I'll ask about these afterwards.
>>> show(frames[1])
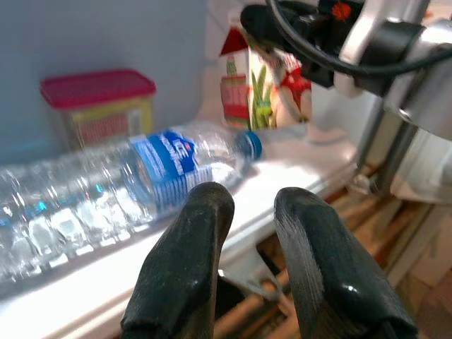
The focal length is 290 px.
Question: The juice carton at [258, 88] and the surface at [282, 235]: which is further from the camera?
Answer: juice carton at [258, 88]

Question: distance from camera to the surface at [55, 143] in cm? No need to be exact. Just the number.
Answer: 26

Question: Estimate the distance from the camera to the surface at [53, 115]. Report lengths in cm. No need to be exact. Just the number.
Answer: 24

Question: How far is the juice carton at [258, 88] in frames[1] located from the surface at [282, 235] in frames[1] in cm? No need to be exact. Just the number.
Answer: 19

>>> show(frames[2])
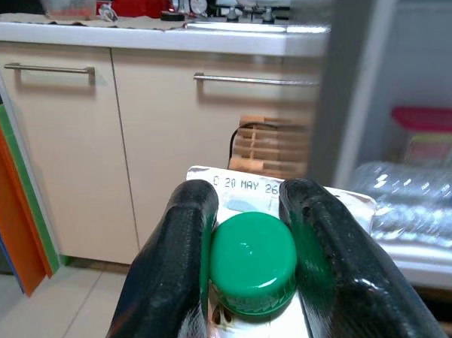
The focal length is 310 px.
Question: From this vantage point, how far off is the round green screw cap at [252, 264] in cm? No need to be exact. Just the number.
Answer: 8

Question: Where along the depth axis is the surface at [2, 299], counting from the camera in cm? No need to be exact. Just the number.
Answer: 94

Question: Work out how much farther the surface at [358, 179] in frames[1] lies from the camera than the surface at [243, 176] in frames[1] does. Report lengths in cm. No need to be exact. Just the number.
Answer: 7

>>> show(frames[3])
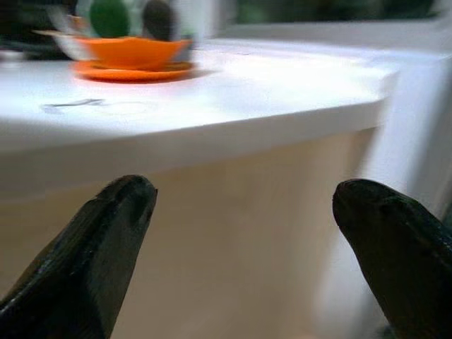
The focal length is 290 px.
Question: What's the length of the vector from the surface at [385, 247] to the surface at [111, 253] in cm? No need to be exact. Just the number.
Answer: 7

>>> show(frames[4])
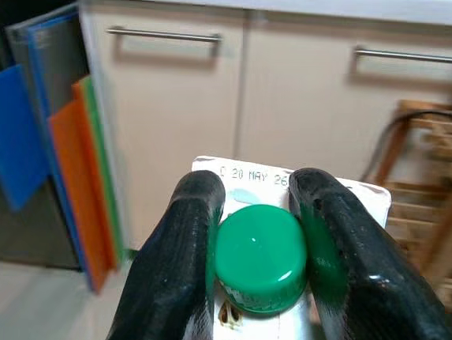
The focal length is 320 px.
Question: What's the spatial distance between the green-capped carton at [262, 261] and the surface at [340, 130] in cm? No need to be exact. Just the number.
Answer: 58

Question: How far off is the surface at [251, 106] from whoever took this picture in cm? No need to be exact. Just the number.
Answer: 61

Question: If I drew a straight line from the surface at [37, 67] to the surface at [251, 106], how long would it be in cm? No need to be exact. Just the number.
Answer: 38

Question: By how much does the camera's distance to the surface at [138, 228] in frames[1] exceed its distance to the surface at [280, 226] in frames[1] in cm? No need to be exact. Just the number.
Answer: 9

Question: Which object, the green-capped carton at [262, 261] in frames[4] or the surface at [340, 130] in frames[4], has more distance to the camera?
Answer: surface at [340, 130] in frames[4]

